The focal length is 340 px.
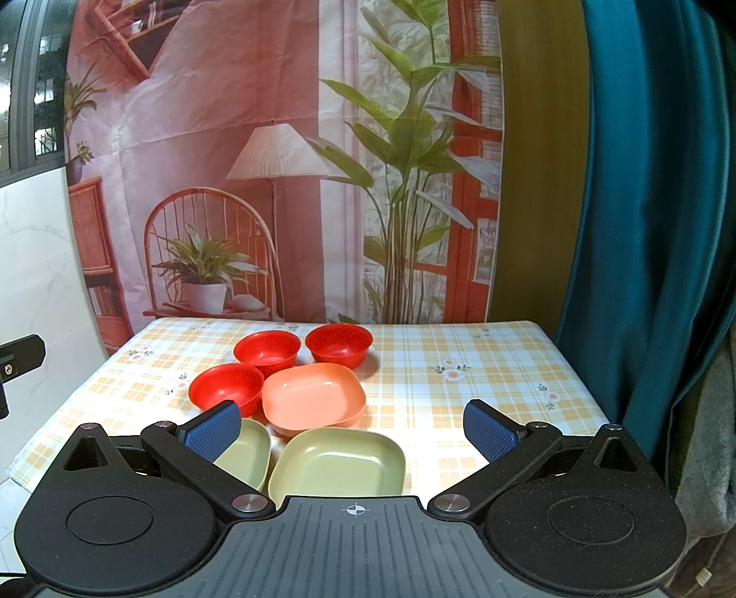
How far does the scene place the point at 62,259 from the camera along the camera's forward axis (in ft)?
2.995

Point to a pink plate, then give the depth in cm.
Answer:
(314, 398), 53.1 cm

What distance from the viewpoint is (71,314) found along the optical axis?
3.226 feet

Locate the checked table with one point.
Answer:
[460, 396]

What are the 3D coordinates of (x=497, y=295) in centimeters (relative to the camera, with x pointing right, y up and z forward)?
(35.1, 6.2, 77.5)

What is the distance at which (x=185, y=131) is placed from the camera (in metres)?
0.682

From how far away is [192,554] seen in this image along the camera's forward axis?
40 millimetres

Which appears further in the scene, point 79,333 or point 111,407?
point 79,333

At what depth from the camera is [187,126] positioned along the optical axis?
67.5cm

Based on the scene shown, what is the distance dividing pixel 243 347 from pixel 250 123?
1.633ft

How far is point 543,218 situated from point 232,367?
750 mm

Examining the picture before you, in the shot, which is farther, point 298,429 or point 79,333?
point 79,333

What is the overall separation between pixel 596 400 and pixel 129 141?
48.46 inches

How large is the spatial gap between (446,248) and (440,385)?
33.4 centimetres

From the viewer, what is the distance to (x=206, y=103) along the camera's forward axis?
64.6 cm

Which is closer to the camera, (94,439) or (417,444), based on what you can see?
(94,439)

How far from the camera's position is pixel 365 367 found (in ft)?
2.013

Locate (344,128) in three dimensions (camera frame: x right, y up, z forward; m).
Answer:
(-0.016, 0.410, 0.650)

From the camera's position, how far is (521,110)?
585mm
